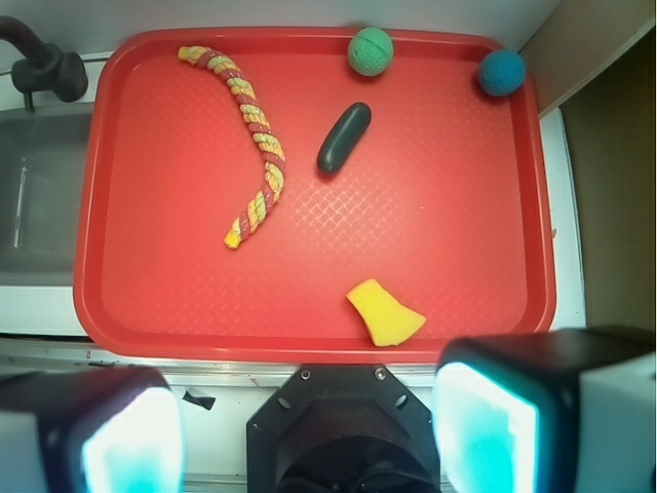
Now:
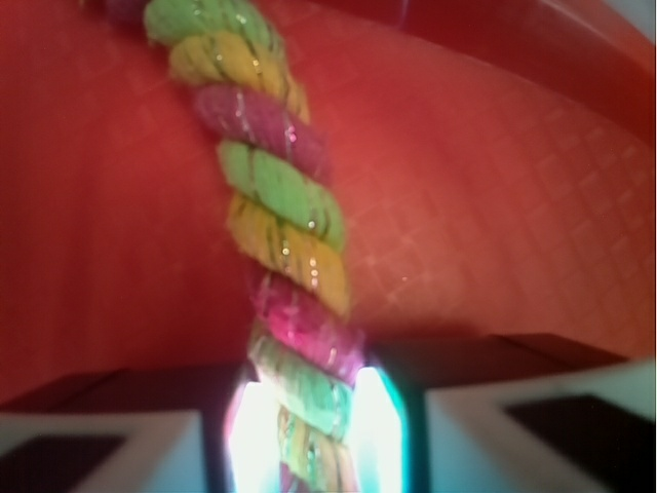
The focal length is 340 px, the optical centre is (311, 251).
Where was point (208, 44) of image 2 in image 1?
[220, 63]
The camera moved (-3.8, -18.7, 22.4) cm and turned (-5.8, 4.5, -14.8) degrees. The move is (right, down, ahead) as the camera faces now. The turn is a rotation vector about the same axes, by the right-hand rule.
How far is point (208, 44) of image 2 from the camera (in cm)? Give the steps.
Match in image 1: (220, 63)
Lens distortion: too large to triangulate
Depth by eye: about 5.7 cm
